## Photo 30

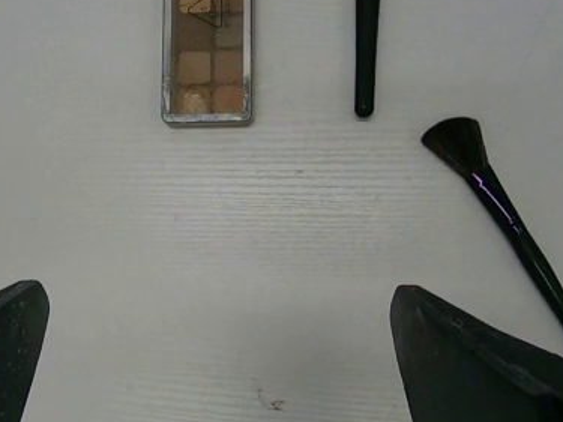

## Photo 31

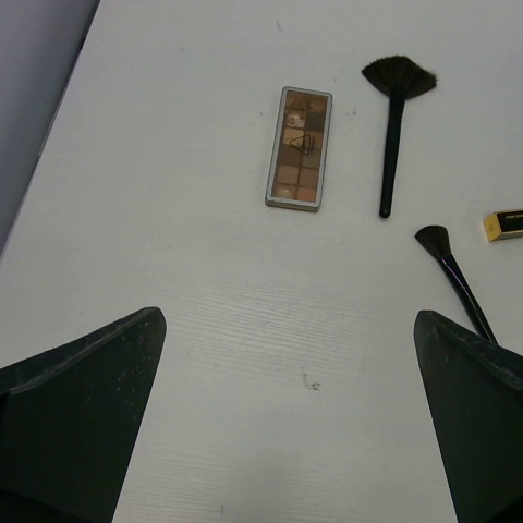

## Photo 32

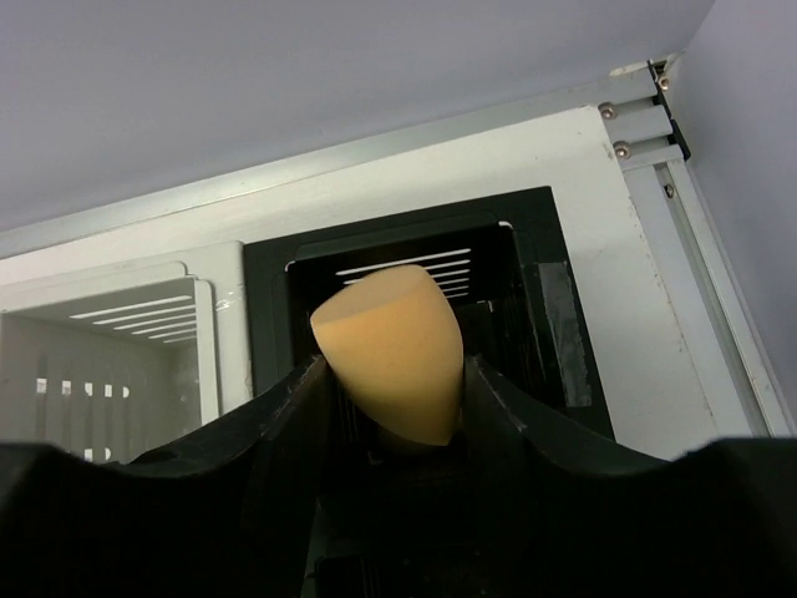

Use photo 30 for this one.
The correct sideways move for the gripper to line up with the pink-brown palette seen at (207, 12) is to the left.
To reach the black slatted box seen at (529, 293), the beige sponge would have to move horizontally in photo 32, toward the right.
